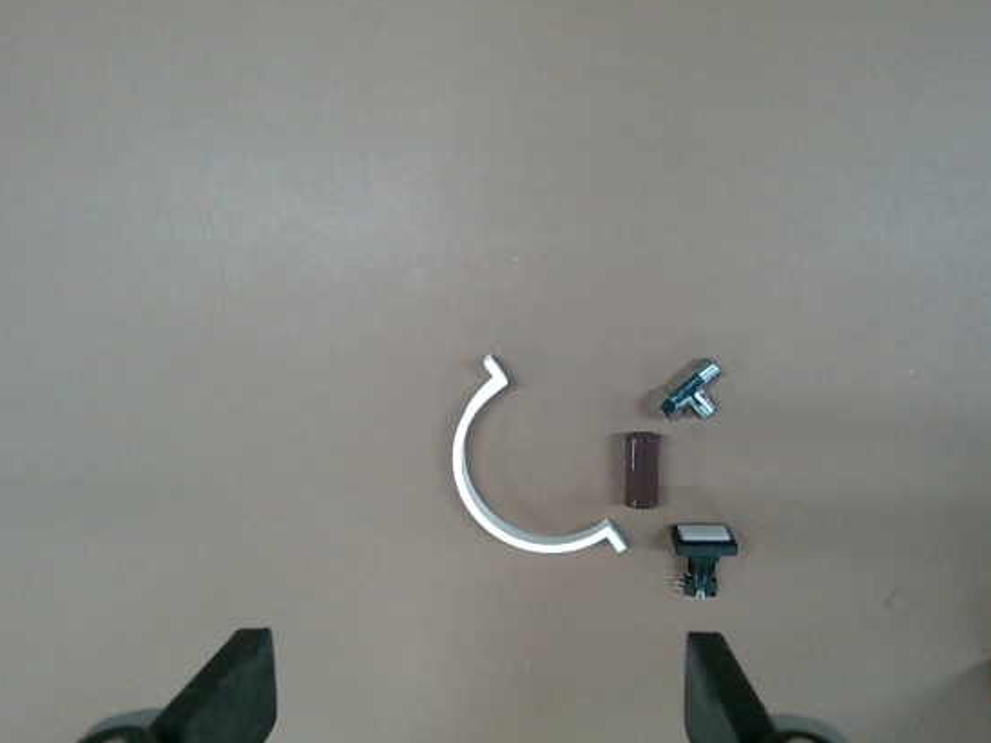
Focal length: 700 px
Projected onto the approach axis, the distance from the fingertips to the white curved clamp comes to 16.6in.
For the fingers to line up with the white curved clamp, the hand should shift 2.9in to the right.
